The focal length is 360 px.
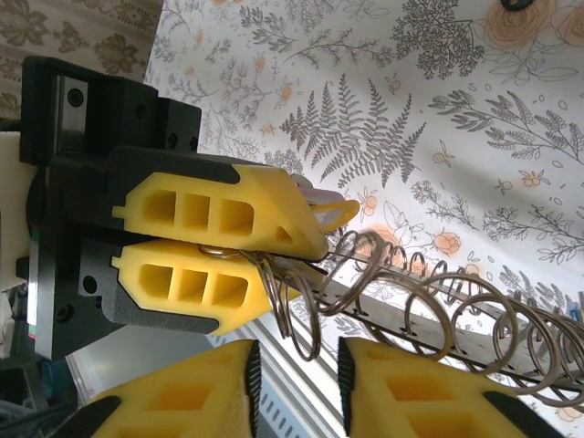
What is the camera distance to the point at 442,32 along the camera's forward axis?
0.271 m

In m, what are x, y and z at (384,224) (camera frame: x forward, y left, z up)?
(0.304, -0.077, -0.005)

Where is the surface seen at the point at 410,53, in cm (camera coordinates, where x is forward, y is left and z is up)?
(28.8, -9.4, 13.5)

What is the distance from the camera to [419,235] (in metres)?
0.284

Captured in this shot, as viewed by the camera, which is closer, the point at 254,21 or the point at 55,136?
the point at 55,136

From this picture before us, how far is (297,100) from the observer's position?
367 millimetres

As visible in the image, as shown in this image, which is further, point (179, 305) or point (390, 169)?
point (390, 169)

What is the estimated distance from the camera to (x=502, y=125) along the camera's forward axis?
24.5 cm

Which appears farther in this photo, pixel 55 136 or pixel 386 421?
pixel 55 136

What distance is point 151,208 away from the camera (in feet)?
0.359

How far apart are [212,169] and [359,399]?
0.236 ft

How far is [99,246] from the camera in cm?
11.3

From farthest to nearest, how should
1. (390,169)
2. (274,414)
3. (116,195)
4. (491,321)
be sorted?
(274,414) > (390,169) > (491,321) > (116,195)

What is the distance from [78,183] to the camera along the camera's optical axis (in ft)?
0.354

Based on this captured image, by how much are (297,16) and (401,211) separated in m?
0.232

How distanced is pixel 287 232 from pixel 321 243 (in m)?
0.013

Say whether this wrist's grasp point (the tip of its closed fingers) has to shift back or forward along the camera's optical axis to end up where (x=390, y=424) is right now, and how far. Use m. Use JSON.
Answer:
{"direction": "back", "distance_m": 0.039}

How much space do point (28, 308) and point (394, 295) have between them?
9.86 inches

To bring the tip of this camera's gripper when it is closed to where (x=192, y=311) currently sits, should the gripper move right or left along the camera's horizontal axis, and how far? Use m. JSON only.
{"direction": "left", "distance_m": 0.034}

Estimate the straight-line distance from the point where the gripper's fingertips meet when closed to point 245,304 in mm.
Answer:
28

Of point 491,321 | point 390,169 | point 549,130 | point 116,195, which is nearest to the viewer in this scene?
point 116,195

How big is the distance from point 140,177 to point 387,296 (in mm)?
245

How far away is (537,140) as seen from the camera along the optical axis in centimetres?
23.2

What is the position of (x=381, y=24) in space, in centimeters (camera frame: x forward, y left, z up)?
(30.4, -7.5, 16.8)

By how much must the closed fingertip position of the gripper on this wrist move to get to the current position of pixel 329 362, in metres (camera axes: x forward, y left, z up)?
(0.250, -0.033, -0.104)

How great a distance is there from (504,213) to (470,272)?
48 millimetres

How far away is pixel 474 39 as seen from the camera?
256 millimetres
